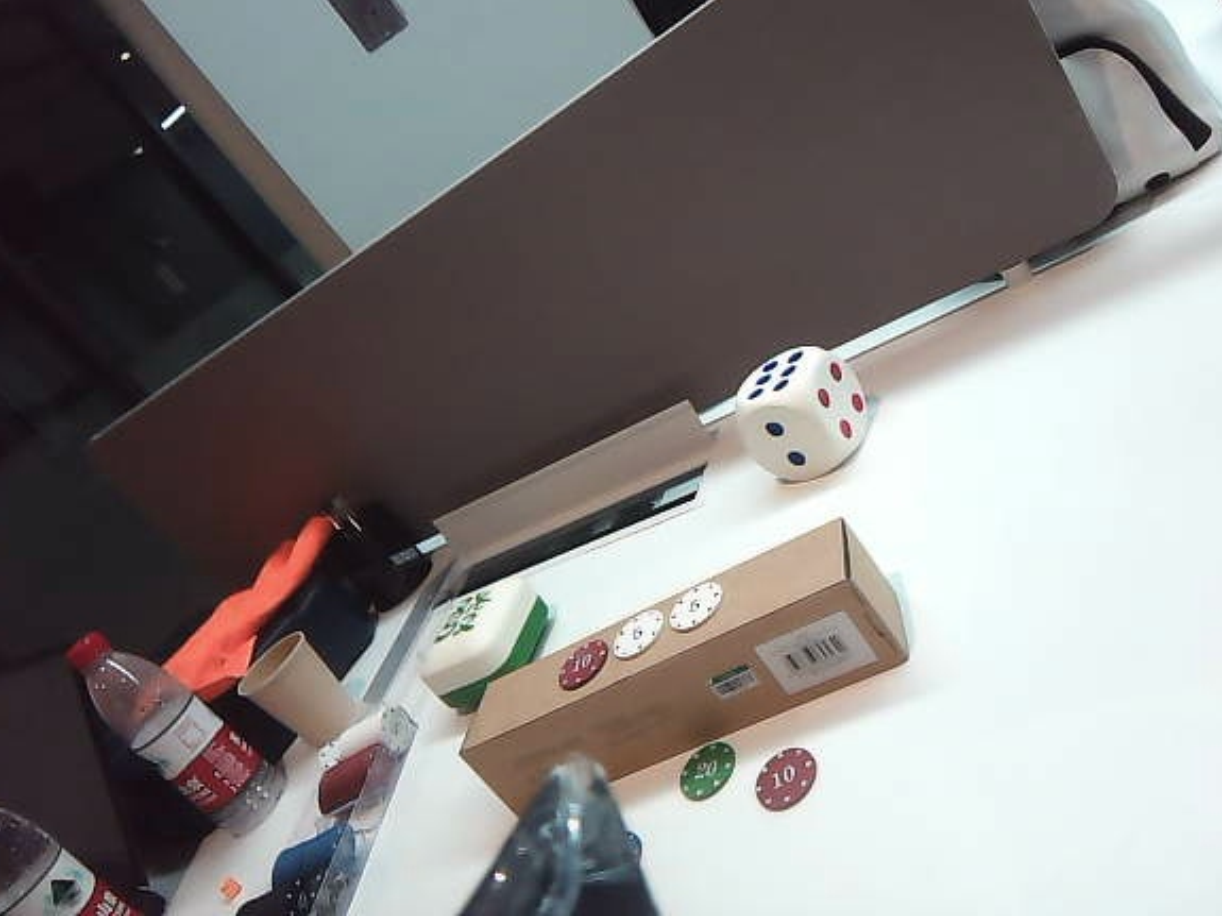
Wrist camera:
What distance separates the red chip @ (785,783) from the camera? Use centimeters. 53.8 cm.
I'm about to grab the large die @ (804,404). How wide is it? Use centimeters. 10.4 cm.
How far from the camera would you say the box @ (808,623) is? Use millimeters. 554 mm.
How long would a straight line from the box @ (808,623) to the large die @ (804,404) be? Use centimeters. 23.1 cm.
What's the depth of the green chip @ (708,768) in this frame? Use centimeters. 58.4 cm.
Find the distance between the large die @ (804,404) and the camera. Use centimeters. 74.7 cm.
